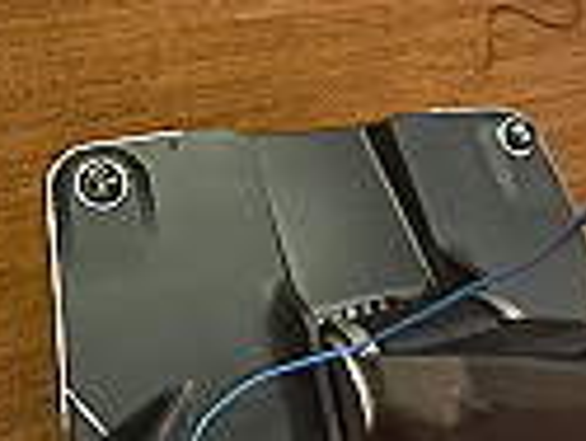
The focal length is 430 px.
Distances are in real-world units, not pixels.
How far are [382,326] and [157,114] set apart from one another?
0.58 m

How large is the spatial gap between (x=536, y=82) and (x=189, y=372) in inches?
38.74

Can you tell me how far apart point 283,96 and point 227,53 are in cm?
13.5

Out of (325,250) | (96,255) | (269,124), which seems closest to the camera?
(96,255)

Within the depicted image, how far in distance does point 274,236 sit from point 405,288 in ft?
0.56

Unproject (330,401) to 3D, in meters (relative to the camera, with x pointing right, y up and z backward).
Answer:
(0.032, -0.157, -0.373)

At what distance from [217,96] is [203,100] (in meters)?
0.03

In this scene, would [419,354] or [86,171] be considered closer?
[419,354]

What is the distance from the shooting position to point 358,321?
0.38 metres

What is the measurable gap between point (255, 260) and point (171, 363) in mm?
129

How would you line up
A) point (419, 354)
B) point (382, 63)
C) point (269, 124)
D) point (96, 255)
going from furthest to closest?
point (382, 63)
point (269, 124)
point (96, 255)
point (419, 354)

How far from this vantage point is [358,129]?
23.67 inches

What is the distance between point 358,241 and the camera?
0.52m

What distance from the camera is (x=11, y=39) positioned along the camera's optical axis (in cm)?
69.8

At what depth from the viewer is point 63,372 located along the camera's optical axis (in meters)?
0.36

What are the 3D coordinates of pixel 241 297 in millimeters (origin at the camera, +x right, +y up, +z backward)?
(-52, -77, -421)

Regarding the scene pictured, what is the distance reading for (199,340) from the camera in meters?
0.40

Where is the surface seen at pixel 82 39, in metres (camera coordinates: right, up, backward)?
(-0.380, 0.326, -0.734)

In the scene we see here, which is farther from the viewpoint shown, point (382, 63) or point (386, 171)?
point (382, 63)

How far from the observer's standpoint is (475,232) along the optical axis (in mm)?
547

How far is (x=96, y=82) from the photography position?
2.370 feet

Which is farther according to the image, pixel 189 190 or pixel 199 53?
pixel 199 53

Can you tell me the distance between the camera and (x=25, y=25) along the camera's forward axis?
0.71 m
